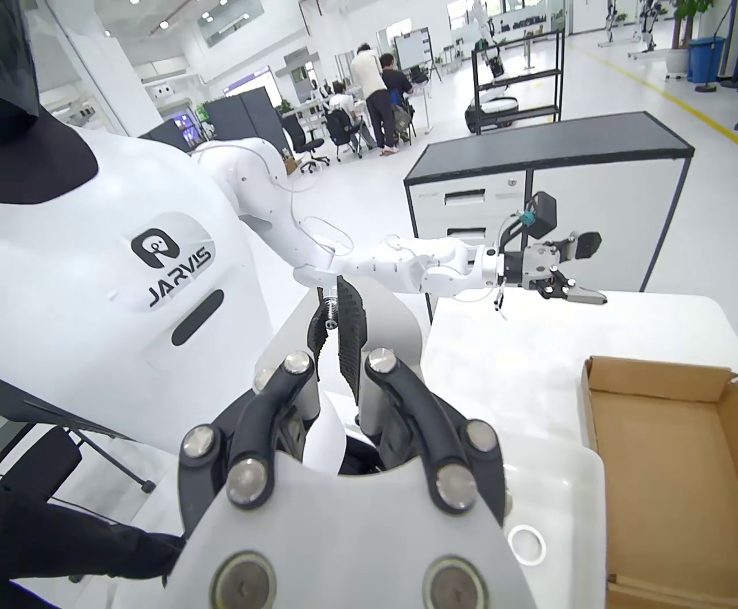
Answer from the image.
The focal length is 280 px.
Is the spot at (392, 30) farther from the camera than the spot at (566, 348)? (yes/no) yes
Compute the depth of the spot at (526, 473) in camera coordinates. 41.6 cm
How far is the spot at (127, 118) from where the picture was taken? 399.5 cm
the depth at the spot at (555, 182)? 74.6 cm
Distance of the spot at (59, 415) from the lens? 21.4 cm
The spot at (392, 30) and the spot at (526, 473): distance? 701.6 cm
